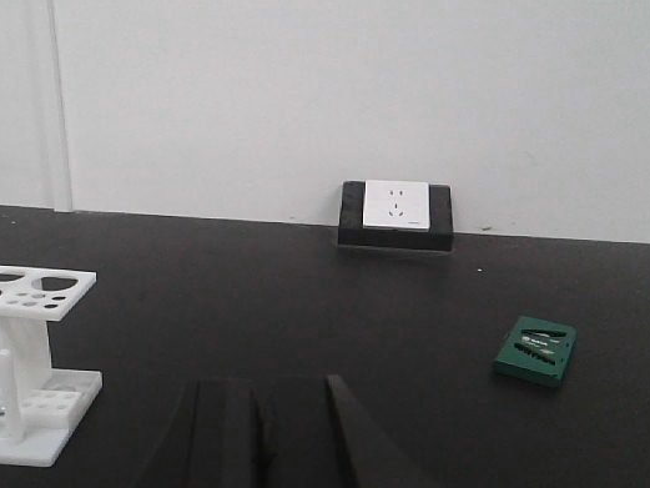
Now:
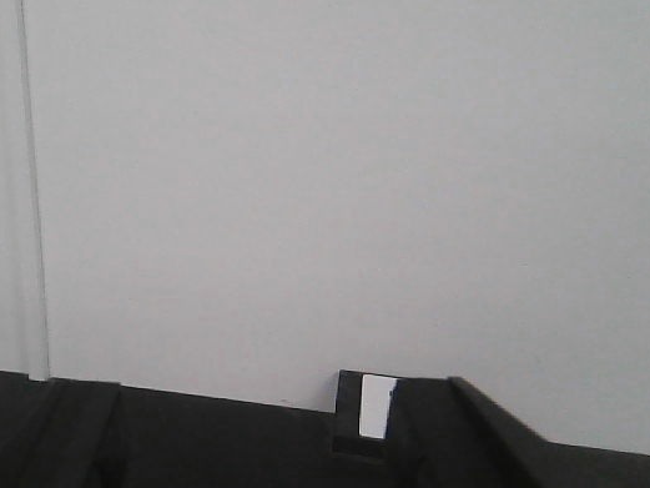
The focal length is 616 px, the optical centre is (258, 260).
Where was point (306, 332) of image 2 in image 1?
[311, 146]
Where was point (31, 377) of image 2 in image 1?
[56, 210]
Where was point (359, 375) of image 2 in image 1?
[362, 183]
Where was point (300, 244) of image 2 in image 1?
[303, 55]
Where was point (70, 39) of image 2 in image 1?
out of view
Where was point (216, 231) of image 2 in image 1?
[224, 49]
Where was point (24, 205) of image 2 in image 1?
[43, 35]
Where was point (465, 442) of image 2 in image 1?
on the gripper
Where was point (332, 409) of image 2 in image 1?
[337, 223]
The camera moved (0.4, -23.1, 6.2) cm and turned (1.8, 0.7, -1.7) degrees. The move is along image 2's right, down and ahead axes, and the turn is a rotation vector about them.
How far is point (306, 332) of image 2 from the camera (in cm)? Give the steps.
Same point in image 1: (311, 146)
Lens distortion: small
With the camera's turn undone = (311, 146) rotated by (-1.8, -0.7, 1.7) degrees = (306, 168)
Disparity in y = 168 - 332 = -164 px
Pixels from centre = 168 - 260 = -92 px
Depth = (focal length * move down - pixels from centre * move ahead) / disparity = (616 * (-23.1) - (-92) * 6.2) / (-164) = (-14229.6 - (-570.4)) / (-164) = -13659.2 / (-164) = 83.3 cm
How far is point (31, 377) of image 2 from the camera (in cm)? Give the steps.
Same point in image 1: (56, 210)
Lens distortion: small
With the camera's turn undone = (56, 210) rotated by (-1.8, -0.7, 1.7) degrees = (49, 223)
Disparity in y = 223 - 377 = -154 px
Pixels from centre = 223 - 260 = -37 px
Depth = (focal length * move down - pixels from centre * move ahead) / disparity = (616 * (-23.1) - (-37) * 6.2) / (-154) = (-14229.6 - (-229.4)) / (-154) = -14000.2 / (-154) = 90.9 cm
